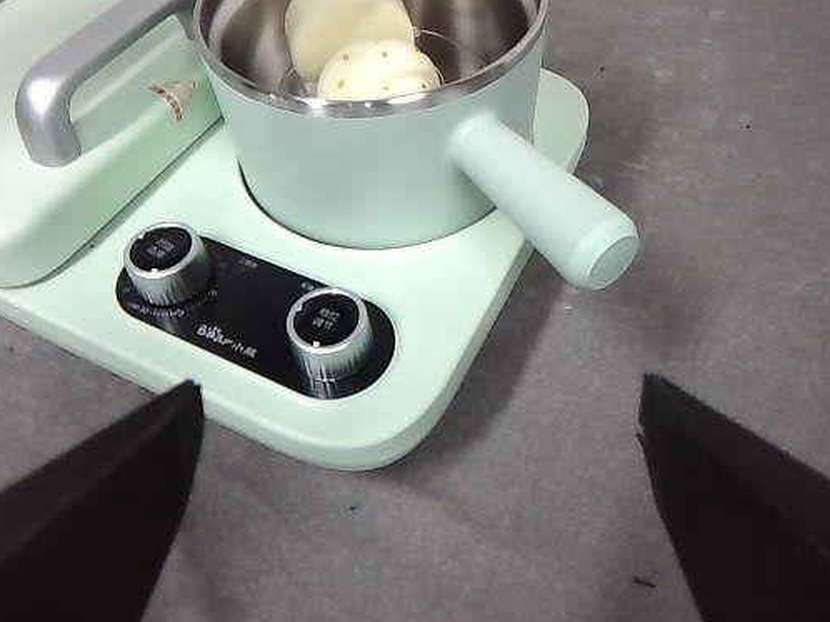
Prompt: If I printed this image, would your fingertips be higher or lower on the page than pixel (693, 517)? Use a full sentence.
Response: In the image, the fingertips appear higher than pixel (693, 517).

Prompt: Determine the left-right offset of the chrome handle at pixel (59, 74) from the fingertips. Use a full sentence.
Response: Relative to the jaws, the side-to-side position of the chrome handle at pixel (59, 74) is 16 centimetres to the left.

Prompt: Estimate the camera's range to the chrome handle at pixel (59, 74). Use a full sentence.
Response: The distance from the camera to the chrome handle at pixel (59, 74) comes out to 34 centimetres.

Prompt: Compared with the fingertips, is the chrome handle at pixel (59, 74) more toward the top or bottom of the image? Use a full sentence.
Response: The chrome handle at pixel (59, 74) is closer to the top edge than the fingertips.

